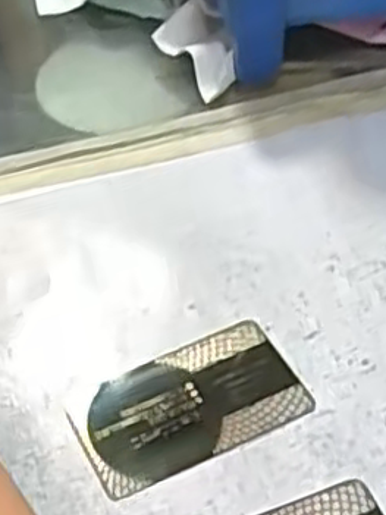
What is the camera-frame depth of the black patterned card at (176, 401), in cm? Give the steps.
Opposite edges: (85, 456), (287, 363)
Physical size parallel to the image plane: about 8.5 cm
Size in pixels = sqrt((287 - 85)^2 + (456 - 363)^2) = 222 px
Focal length: about 930 px
Depth = focal length * physical size / size in pixels = 930 * 8.5 / 222 = 35.6 cm
